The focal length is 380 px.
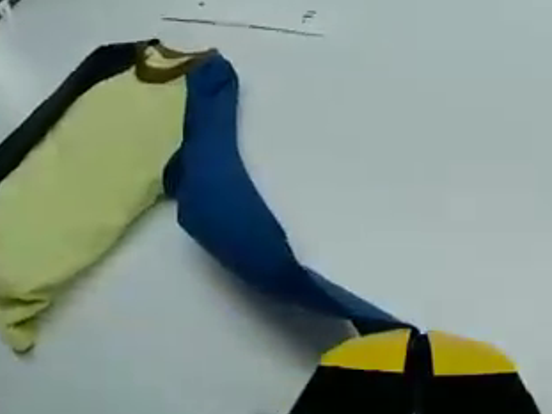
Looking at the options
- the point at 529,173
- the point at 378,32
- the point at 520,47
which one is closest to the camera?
the point at 529,173

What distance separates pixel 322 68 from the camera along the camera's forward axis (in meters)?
0.344

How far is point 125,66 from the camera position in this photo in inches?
18.03

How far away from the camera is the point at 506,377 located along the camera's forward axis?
7.4cm

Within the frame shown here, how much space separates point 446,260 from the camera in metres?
0.215

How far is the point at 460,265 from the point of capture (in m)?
0.210

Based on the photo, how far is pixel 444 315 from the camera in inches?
7.84

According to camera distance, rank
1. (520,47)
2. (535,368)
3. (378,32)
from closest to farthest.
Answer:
(535,368), (520,47), (378,32)

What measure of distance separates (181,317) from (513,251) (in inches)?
9.00

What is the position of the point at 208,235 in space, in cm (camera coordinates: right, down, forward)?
(-4.7, 2.0, 25.6)

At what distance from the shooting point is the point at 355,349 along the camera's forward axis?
0.330ft

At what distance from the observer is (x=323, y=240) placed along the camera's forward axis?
250 mm

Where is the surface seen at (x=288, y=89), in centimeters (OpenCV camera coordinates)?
(0.9, -10.8, 34.1)

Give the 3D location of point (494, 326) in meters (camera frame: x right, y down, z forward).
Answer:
(0.120, 0.075, 0.185)

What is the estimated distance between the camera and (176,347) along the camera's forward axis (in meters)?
0.245

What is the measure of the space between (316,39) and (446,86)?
0.510 feet

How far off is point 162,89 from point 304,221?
245mm

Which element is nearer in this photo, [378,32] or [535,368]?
[535,368]

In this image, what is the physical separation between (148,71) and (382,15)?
29.1cm

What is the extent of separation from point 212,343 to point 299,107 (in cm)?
20.7

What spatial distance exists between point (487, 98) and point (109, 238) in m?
0.343

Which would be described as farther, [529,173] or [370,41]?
[370,41]
